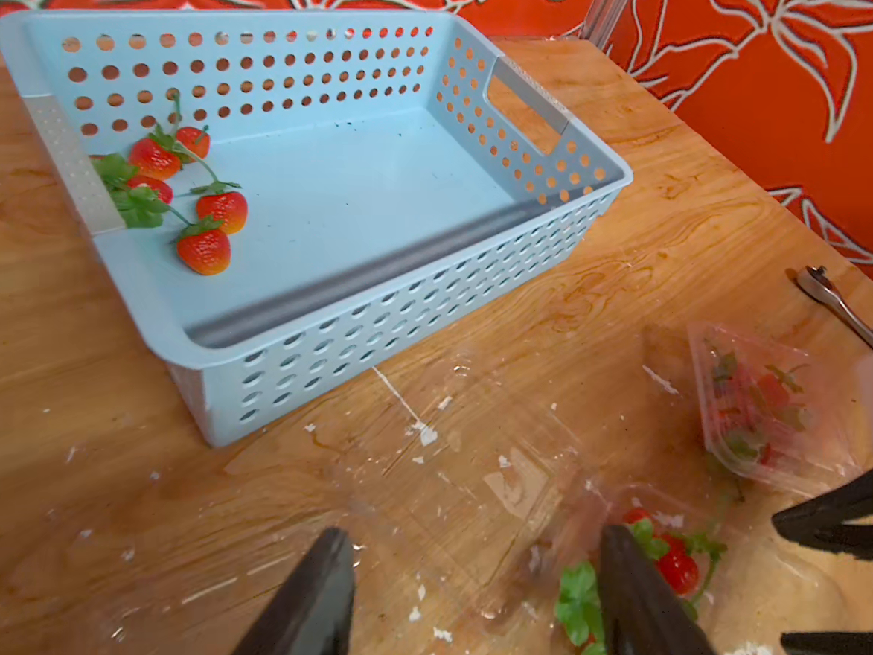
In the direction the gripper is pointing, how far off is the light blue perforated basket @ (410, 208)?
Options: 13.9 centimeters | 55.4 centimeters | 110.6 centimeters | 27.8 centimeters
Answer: 27.8 centimeters
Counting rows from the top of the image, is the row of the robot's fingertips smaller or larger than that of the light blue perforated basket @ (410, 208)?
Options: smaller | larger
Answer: larger
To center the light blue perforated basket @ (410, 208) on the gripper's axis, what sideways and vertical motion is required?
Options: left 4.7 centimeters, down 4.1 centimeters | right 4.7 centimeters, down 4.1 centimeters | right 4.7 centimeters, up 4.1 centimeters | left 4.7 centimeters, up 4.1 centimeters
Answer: left 4.7 centimeters, down 4.1 centimeters
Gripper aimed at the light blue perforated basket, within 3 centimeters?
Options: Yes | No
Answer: No
